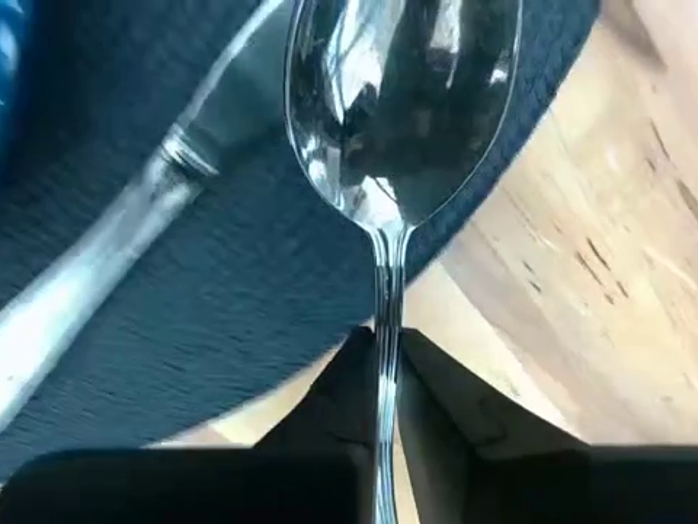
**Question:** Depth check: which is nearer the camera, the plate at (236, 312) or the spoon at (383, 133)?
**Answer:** spoon

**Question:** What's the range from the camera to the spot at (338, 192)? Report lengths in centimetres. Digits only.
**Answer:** 10.5

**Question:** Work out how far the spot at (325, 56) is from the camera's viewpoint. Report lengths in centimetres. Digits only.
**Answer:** 9.5

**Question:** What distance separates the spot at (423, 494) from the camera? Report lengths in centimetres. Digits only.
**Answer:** 7.8

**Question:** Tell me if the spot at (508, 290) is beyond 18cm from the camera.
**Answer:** no

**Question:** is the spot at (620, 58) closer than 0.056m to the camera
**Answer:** no

